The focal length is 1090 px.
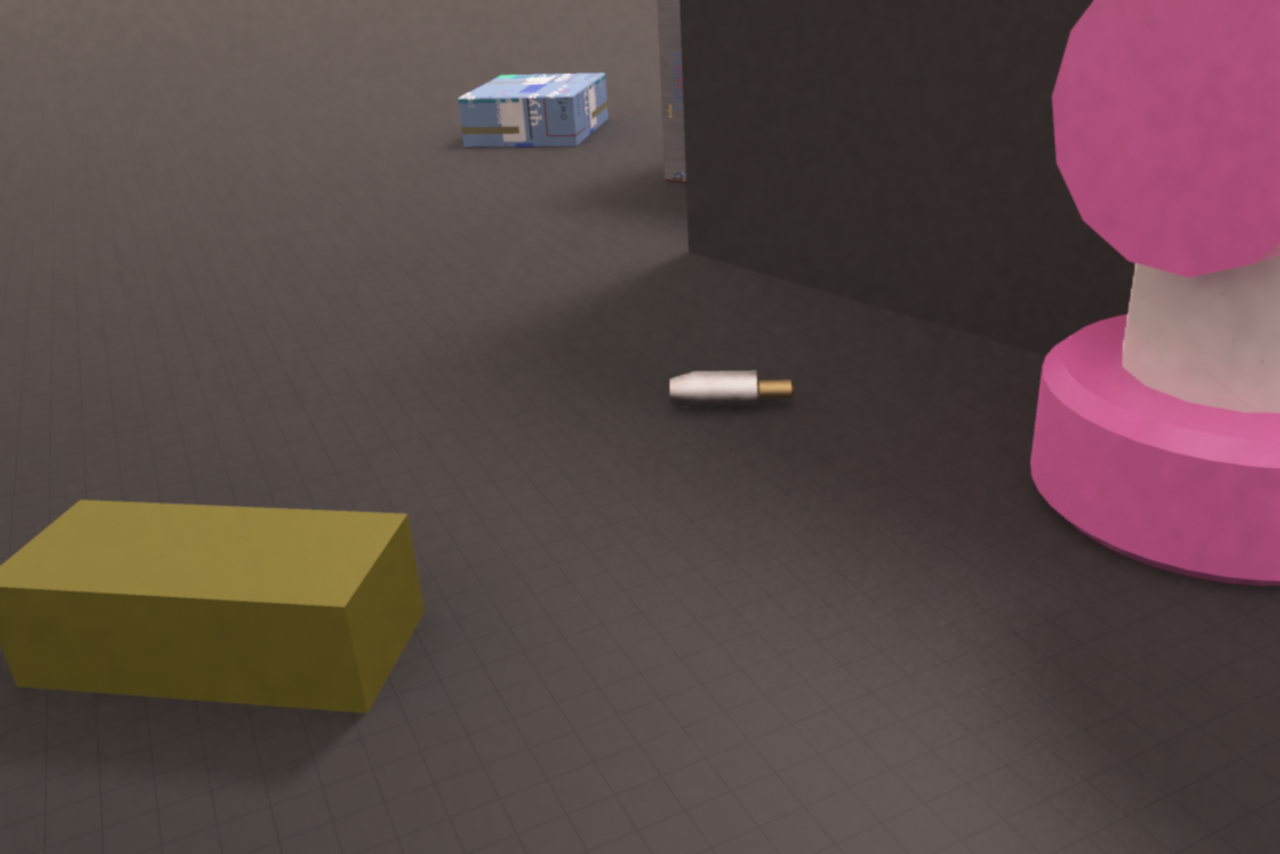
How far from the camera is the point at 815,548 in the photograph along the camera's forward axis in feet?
0.845

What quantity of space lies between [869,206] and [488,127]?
0.352 metres

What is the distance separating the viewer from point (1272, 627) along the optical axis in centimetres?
22.3

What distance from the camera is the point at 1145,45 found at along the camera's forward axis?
0.213m

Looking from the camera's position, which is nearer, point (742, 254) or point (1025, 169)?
point (1025, 169)

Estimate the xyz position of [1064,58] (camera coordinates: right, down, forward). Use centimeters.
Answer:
(9.0, -7.8, 23.0)

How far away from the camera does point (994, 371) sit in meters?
0.341

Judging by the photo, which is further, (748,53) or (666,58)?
(666,58)

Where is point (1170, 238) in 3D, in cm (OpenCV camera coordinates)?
(10.7, -3.8, 22.0)

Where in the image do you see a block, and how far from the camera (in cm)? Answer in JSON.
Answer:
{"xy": [213, 603], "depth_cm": 20.8}

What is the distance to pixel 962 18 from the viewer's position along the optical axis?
333mm

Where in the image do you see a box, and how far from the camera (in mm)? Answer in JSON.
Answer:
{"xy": [534, 110], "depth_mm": 660}

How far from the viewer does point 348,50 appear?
114.7 cm

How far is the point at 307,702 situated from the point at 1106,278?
0.253 m

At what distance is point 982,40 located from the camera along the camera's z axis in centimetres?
33.0

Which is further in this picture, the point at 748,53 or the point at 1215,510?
the point at 748,53

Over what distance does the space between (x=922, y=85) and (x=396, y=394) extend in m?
0.197

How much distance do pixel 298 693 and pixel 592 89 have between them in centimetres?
55.0

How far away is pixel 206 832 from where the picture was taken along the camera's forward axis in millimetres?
189
